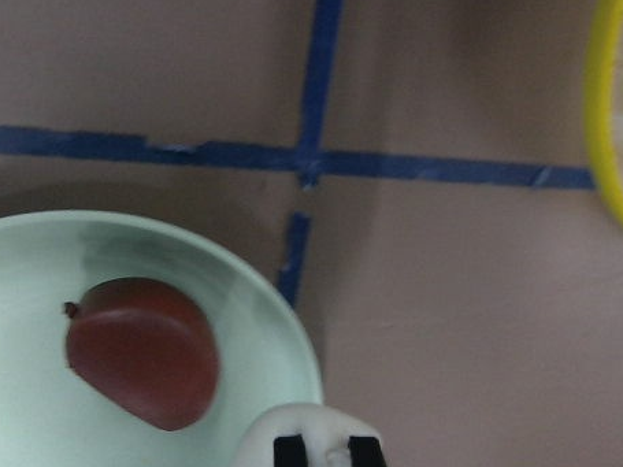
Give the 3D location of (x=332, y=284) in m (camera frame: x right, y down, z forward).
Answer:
(0.009, 0.022, 0.275)

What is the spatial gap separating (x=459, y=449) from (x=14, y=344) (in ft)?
0.731

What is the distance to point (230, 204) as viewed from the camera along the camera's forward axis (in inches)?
9.87

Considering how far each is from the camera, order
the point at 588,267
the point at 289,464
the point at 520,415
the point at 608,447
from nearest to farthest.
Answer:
1. the point at 289,464
2. the point at 588,267
3. the point at 520,415
4. the point at 608,447

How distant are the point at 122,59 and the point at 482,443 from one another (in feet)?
0.839

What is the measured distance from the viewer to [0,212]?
22.9cm

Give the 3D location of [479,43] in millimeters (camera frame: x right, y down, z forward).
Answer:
(65, -73, 251)

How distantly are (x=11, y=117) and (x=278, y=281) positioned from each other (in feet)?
0.396

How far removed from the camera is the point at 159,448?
28.1 centimetres

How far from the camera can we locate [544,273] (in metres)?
0.301

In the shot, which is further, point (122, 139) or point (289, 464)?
point (122, 139)

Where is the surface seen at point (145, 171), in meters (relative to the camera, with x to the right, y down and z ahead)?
(-0.062, -0.023, 0.237)

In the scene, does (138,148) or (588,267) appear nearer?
(138,148)

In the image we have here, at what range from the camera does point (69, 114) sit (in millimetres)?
223

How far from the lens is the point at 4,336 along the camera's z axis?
243mm

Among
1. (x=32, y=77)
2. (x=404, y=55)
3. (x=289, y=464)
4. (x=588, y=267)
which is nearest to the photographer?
(x=289, y=464)

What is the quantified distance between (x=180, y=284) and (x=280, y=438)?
4.32 inches

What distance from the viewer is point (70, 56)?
21.6 cm

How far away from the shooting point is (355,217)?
0.874ft

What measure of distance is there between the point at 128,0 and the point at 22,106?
0.170ft

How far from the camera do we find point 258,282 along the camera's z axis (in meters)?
0.238

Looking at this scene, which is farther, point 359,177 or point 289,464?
point 359,177

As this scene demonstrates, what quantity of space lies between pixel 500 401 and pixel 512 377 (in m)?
0.015
